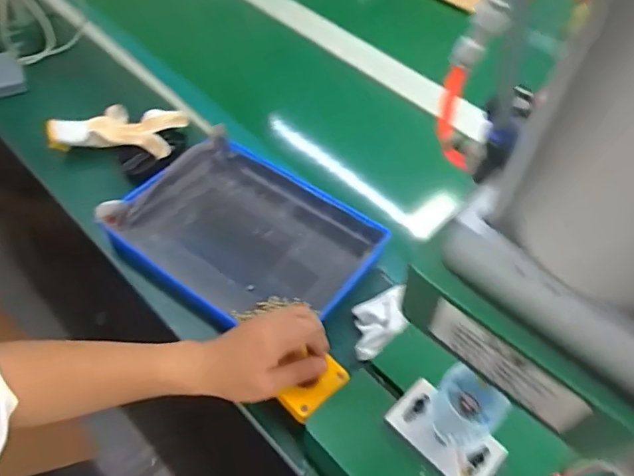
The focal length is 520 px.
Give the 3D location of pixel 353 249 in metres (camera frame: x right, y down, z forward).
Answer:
(0.050, 0.016, 0.693)

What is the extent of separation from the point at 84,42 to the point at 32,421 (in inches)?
28.04

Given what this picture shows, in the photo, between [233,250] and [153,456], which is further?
[153,456]

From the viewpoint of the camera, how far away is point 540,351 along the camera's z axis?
23.3 cm

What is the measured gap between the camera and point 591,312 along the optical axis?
21.5 centimetres

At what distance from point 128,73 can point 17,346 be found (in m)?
0.617

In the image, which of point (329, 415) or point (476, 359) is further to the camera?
point (329, 415)

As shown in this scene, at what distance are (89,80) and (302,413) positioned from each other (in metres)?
0.741

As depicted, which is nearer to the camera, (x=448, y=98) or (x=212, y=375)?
(x=448, y=98)

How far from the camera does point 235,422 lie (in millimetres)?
1368

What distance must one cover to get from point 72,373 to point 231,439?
0.949 meters

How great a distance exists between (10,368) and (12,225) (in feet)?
4.210

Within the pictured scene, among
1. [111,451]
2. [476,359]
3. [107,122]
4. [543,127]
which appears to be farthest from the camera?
[111,451]

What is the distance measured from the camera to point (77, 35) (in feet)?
3.132

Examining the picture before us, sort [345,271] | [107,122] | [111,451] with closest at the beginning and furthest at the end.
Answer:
[345,271], [107,122], [111,451]

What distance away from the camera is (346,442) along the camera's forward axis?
1.625 ft

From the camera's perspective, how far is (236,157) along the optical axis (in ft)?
2.576

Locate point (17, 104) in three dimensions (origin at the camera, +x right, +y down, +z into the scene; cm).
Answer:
(-52.2, -23.4, 89.9)

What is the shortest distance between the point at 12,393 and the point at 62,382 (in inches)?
1.69

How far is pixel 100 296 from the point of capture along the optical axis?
1592 millimetres

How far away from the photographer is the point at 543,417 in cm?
25.3

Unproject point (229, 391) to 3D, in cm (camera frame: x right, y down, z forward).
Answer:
(-8.4, 14.8, 49.6)

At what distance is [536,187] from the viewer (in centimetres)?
21.7
